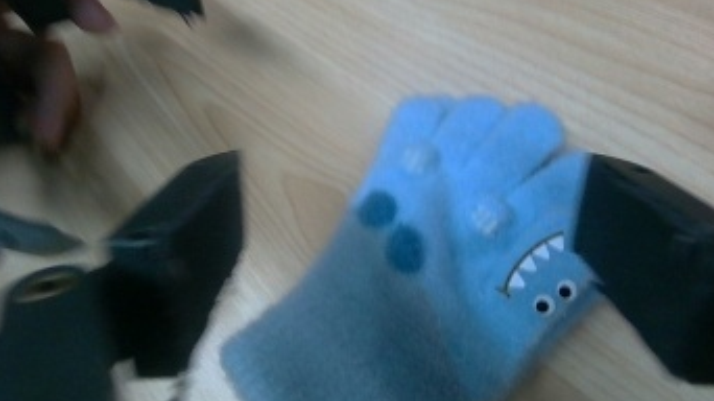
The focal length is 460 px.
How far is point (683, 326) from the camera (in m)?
0.065
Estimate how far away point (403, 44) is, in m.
0.204
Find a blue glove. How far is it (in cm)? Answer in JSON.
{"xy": [456, 264], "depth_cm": 14.2}
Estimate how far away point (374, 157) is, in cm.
17.9
